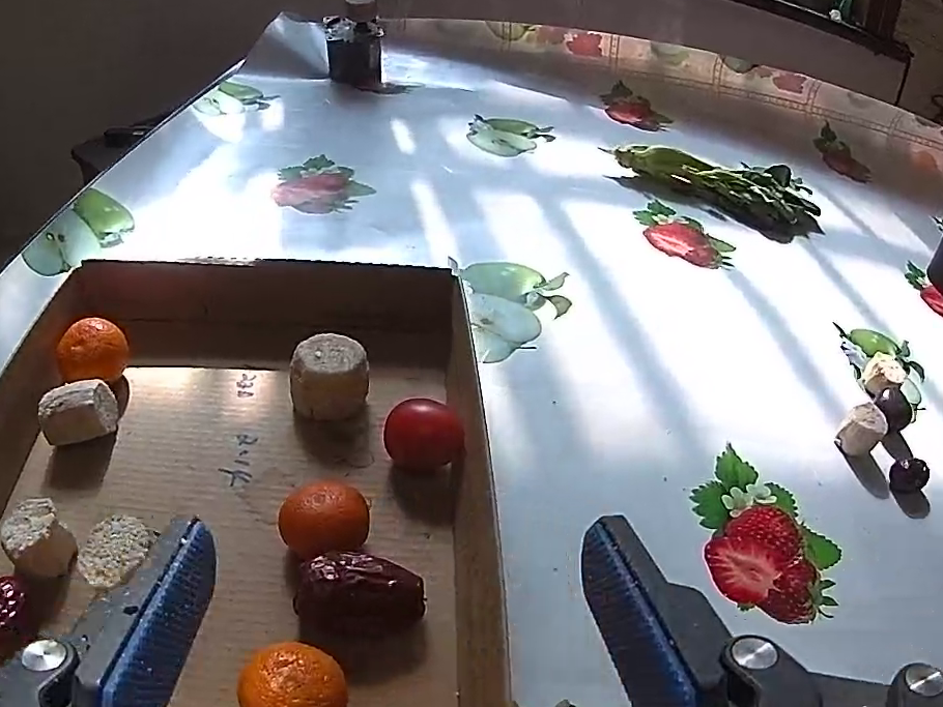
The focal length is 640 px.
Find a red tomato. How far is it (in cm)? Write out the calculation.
Pixel: (424, 433)
Edge pixels: (423, 398), (423, 475)
Apparent size = 475 - 398 = 77 px
Real size: about 3.1 cm
Depth = focal length * real size / apparent size = 640 * 3.1 / 77 = 25.8 cm
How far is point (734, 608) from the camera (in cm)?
21.2
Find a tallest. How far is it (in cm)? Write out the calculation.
Pixel: (331, 376)
Edge pixels: (329, 333), (329, 423)
Apparent size = 423 - 333 = 90 px
Real size: about 3.8 cm
Depth = focal length * real size / apparent size = 640 * 3.8 / 90 = 27.0 cm
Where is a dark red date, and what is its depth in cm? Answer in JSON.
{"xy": [359, 592], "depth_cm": 19.2}
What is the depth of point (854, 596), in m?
0.210
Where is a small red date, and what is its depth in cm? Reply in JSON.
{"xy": [6, 613], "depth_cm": 17.6}
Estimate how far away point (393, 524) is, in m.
0.239
